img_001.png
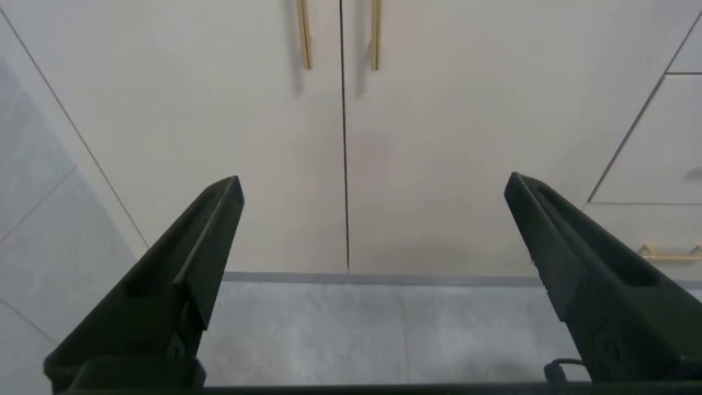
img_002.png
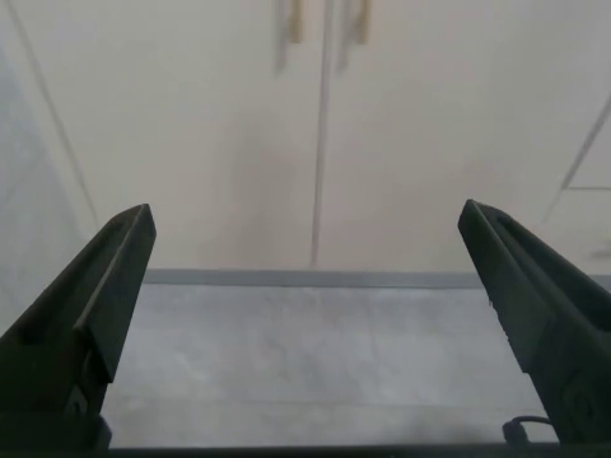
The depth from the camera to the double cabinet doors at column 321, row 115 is 608mm.
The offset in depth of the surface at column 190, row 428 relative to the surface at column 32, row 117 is 104mm.
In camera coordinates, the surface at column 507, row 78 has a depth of 580mm.
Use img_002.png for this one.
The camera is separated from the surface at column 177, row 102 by 586mm.
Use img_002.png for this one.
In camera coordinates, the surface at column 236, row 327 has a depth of 852mm.
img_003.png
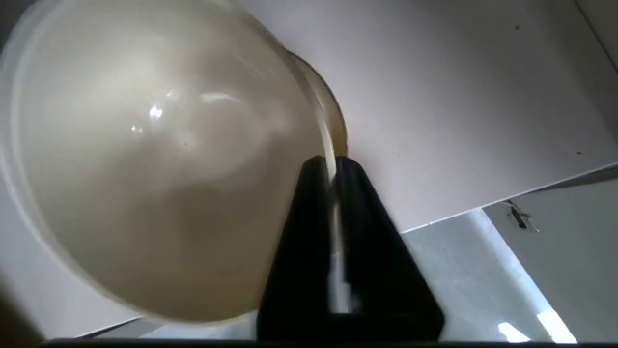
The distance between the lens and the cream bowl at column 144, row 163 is 177mm.
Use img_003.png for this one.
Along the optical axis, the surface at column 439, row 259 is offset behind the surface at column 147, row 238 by 379mm.
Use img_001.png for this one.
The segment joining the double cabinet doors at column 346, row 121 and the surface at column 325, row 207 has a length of 172mm.
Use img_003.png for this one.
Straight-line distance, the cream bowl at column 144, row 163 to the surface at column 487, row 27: 213mm.
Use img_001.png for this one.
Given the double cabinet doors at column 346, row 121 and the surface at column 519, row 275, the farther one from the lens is the surface at column 519, row 275.
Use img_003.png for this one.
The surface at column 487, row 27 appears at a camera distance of 185mm.
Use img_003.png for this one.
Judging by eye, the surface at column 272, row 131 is 168mm from the camera.
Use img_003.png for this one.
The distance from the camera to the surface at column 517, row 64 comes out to 177mm.
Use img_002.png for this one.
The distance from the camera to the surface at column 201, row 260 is 805mm.
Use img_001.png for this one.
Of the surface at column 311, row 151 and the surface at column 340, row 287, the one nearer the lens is the surface at column 311, row 151.
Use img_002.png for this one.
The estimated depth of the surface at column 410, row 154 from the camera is 658mm.
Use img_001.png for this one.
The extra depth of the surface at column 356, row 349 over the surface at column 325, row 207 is 125mm.
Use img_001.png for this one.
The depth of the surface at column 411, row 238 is 660mm.
